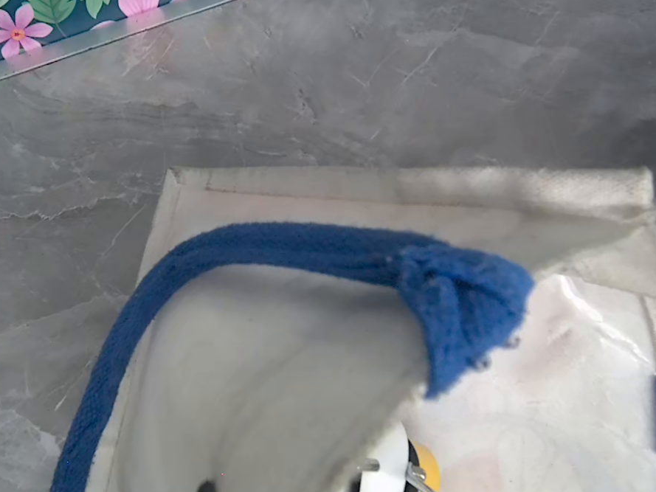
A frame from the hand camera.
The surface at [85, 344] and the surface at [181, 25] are 30 cm apart.
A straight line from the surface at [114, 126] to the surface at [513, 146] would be 35 cm long.
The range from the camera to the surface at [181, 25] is 46 cm.
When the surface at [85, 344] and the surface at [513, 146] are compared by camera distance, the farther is the surface at [513, 146].
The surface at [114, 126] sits 41 cm from the camera.
